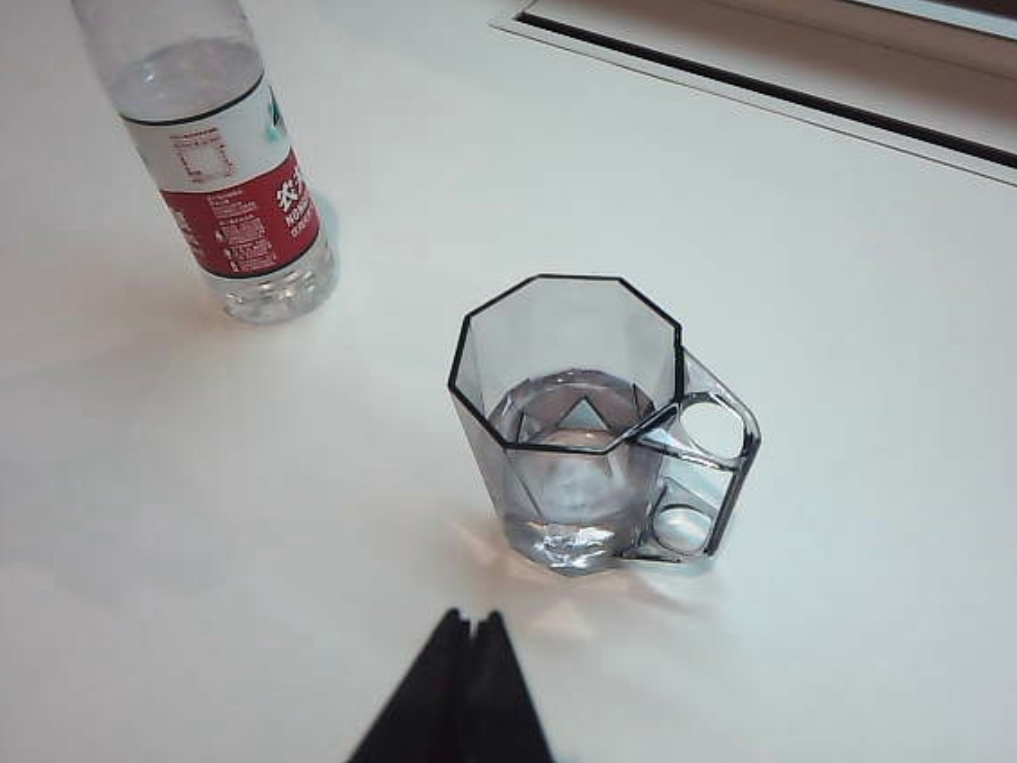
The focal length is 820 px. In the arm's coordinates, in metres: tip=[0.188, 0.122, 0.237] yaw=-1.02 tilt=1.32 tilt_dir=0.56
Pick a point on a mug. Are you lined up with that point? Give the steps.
Mug: pixel (578, 423)
Going straight down, the gripper lands: below the image
Gap right in the image ≈ 0.011 m
Gap up in the image ≈ 0.169 m
Image right, in the arm's axes = (cos(yaw), sin(yaw)) = (cos(-1.02), sin(-1.02)) = (0.523, -0.852)
Image up, in the arm's axes = (-sin(yaw), cos(yaw)) = (0.852, 0.523)
Move = gap right · image right + gap up · image up = 0.011 · (0.523, -0.852) + 0.169 · (0.852, 0.523) = (0.150, 0.079) m
Target = tip + move = (0.188, 0.122) + (0.150, 0.079) = (0.338, 0.201) m
Distance to move = √(0.150² + 0.079²) = 0.170 m
Lined up (within 0.02 m)? 0.170 ≥ 0.02, so no
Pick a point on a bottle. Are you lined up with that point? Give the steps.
Bottle: pixel (202, 117)
Going straight down, the gripper lands: below the image
Gap right in the image ≈ -0.142 m
Gap up in the image ≈ 0.249 m
Image right, in the arm's axes = (cos(yaw), sin(yaw)) = (cos(-1.02), sin(-1.02)) = (0.523, -0.852)
Image up, in the arm's axes = (-sin(yaw), cos(yaw)) = (0.852, 0.523)
Move = gap right · image right + gap up · image up = -0.142 · (0.523, -0.852) + 0.249 · (0.852, 0.523) = (0.138, 0.251) m
Target = tip + move = (0.188, 0.122) + (0.138, 0.251) = (0.326, 0.373) m
Distance to move = √(0.138² + 0.251²) = 0.286 m
Lined up (within 0.02 m)? 0.286 ≥ 0.02, so no
